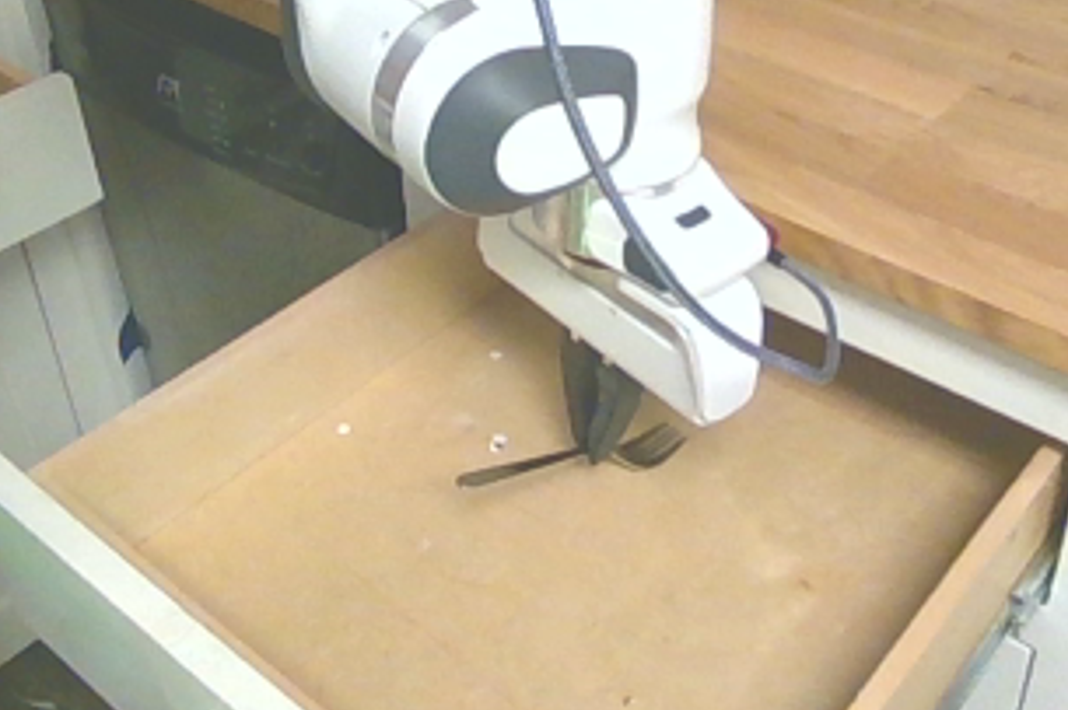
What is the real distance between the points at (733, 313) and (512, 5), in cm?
19.8
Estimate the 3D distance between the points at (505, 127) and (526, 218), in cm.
19.5
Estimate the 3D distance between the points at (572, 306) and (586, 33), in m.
0.204
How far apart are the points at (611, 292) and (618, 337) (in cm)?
2.6
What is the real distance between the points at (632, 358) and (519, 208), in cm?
15.3
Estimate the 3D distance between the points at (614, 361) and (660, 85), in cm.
18.5
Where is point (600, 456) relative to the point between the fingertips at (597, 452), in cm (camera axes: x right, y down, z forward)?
0.2, -0.1, -1.6
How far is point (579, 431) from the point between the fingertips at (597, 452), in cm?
2.2
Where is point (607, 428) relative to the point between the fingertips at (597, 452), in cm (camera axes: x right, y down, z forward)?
0.6, -2.1, -3.2
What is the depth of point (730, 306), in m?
0.691
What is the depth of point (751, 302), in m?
0.700
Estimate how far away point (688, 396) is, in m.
0.712
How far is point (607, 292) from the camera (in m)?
0.744
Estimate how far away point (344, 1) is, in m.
0.655
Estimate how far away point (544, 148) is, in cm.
61.0
